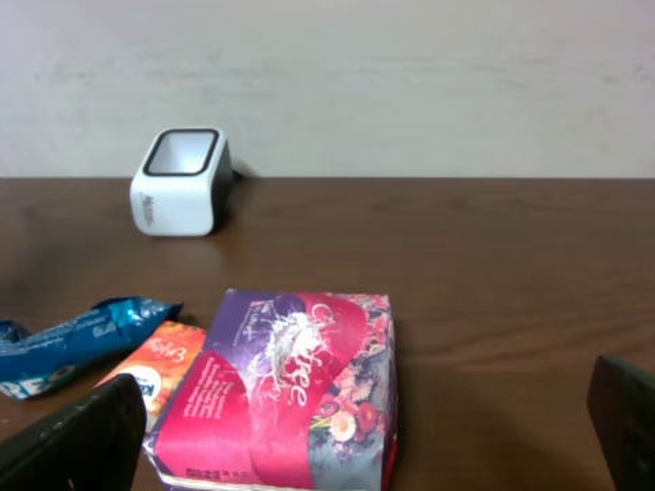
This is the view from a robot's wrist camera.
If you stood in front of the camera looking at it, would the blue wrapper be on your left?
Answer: no
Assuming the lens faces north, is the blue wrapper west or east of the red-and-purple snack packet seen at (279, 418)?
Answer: west
